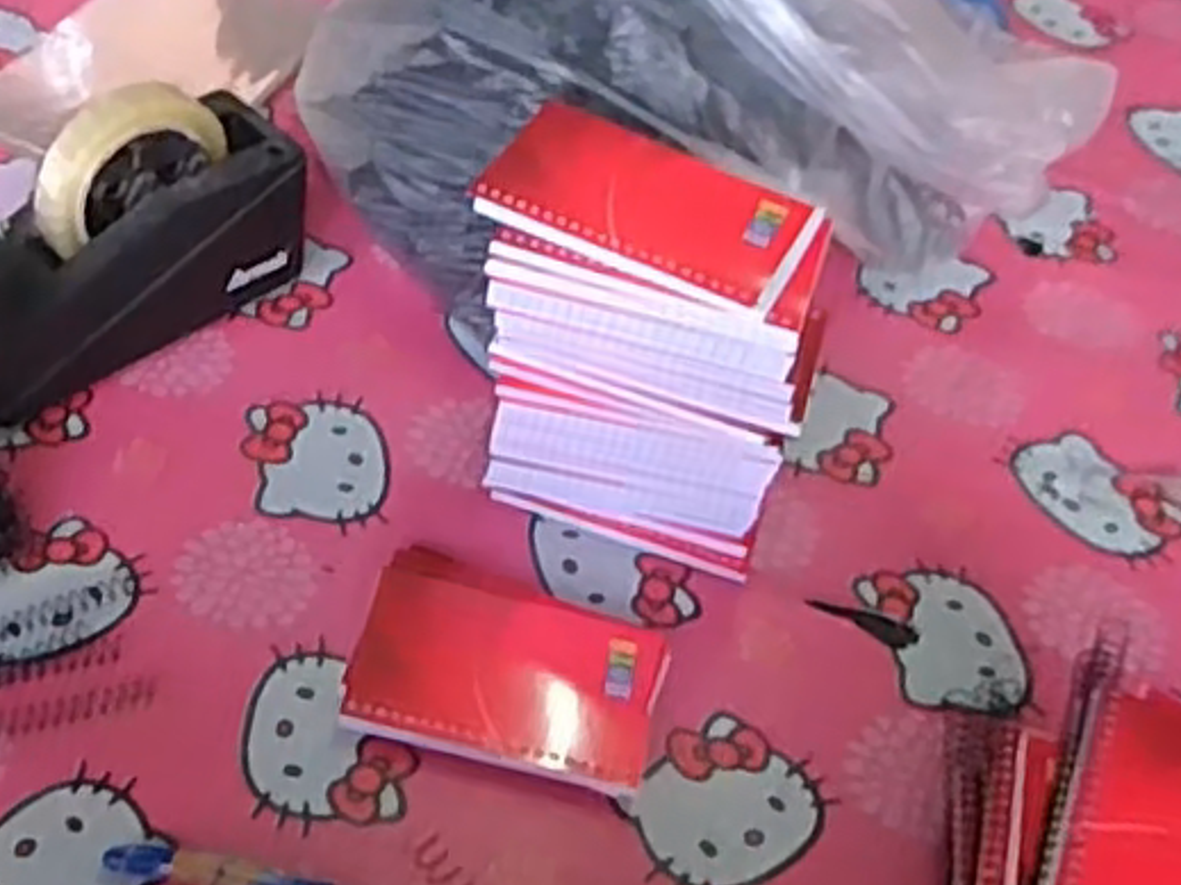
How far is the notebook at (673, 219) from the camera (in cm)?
58.4
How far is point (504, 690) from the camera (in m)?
0.60
